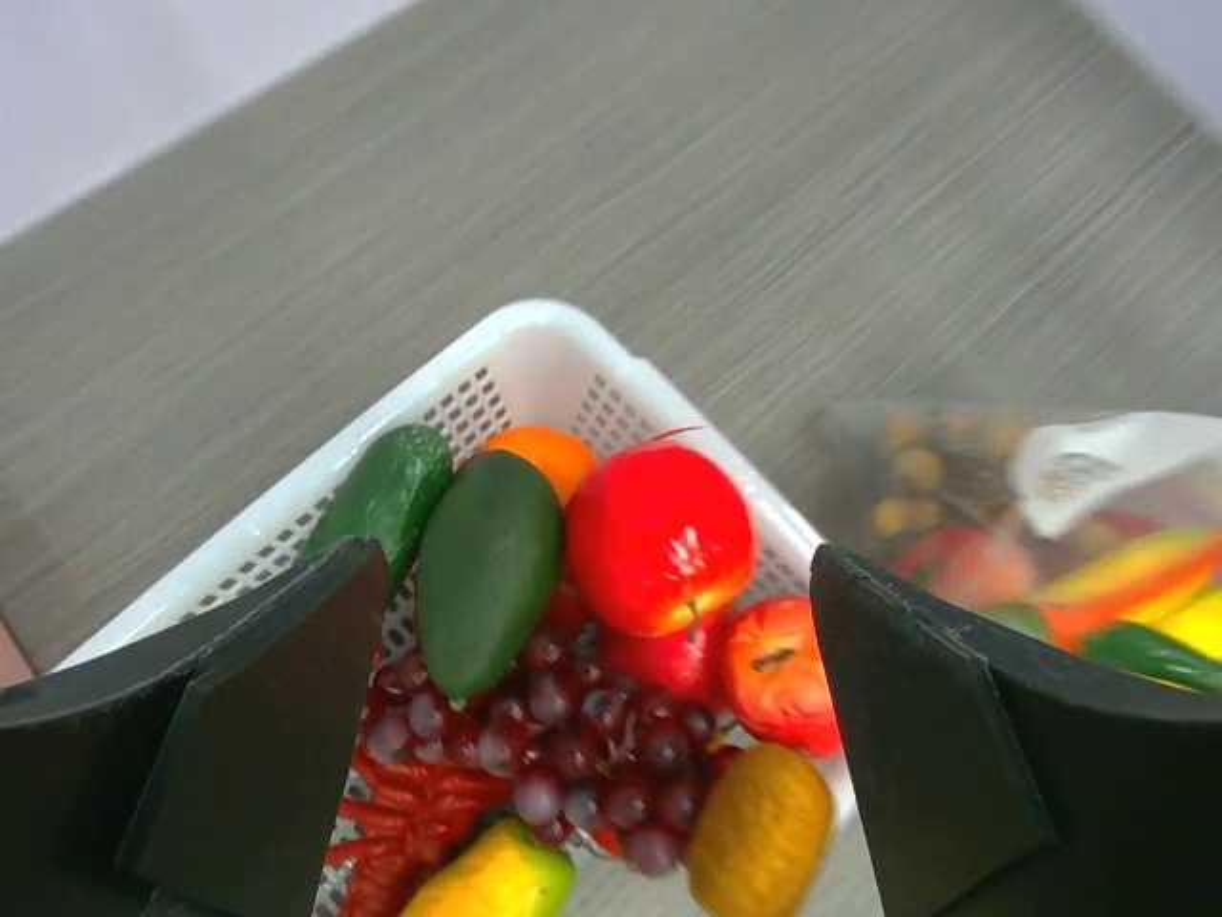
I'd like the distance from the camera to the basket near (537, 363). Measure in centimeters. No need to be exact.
About 37cm from the camera.
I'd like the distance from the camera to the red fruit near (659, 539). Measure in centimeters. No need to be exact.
About 29cm from the camera.
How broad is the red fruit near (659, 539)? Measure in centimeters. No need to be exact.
About 8cm, judging by the image.
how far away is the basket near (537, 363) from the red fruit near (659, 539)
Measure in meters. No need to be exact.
I get 0.13m.
